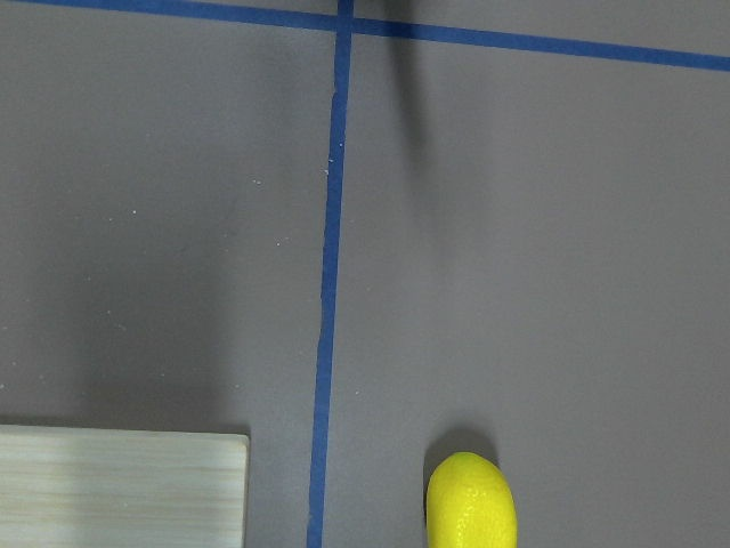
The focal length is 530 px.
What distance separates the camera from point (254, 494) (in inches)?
13.55

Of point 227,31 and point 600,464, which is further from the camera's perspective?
point 600,464

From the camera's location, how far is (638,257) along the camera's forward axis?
0.364 metres

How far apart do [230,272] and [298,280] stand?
43 millimetres

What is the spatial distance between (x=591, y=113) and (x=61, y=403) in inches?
15.55

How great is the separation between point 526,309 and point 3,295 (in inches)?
13.19

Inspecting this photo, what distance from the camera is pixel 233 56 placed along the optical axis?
33.5 cm

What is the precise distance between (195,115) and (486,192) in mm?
195

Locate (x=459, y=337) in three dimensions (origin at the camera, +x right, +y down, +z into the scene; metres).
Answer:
(0.062, 0.044, 0.354)

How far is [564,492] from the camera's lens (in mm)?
364

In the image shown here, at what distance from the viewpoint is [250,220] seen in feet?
1.112

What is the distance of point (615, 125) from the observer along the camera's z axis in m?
0.360

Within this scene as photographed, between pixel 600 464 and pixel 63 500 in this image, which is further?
pixel 600 464

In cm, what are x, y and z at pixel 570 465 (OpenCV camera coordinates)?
(14.1, 13.3, 36.4)

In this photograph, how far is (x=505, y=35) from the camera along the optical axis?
0.351 m

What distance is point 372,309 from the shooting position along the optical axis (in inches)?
13.70

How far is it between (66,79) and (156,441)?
0.231 metres

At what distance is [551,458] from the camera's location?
362 millimetres

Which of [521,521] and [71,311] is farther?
[521,521]

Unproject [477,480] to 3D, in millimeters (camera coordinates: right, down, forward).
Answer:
(68, 127, 322)

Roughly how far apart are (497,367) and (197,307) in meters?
0.202
